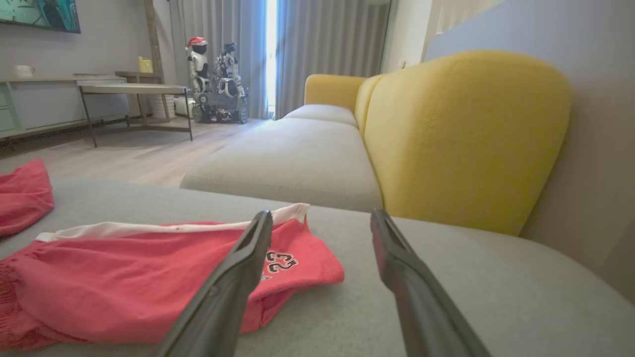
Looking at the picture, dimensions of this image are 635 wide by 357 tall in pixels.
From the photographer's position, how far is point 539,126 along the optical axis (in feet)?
1.51

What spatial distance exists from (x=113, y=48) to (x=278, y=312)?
3.64m

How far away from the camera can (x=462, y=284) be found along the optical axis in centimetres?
28.6

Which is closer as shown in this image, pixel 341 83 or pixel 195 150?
pixel 195 150

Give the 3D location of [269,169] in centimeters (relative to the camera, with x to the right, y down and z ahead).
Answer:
(-13.5, -8.1, 67.6)

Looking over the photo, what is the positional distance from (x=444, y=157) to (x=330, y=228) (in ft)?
1.03

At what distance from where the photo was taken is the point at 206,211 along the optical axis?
392 millimetres

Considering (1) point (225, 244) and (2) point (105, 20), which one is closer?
(1) point (225, 244)

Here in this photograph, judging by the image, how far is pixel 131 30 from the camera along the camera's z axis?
2.74m

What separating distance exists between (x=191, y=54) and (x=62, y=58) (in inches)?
58.00

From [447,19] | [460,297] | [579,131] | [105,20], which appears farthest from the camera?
[105,20]

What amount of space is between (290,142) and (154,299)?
782 mm

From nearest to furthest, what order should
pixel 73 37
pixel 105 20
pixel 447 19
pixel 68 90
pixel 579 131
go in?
pixel 579 131 < pixel 447 19 < pixel 68 90 < pixel 73 37 < pixel 105 20

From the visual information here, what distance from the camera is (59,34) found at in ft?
6.55

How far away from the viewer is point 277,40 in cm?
335.4

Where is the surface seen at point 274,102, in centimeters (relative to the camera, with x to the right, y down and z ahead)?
(-66.6, -146.2, 370.6)

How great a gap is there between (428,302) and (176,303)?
8.01 inches

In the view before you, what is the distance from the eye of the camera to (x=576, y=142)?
466 millimetres

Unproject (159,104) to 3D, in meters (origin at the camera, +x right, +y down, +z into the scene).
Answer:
(-1.933, -1.147, 2.946)

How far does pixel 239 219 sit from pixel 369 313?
0.761ft

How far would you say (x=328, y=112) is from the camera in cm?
201.0

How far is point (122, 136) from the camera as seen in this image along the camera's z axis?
2220 mm

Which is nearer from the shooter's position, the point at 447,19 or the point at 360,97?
the point at 447,19
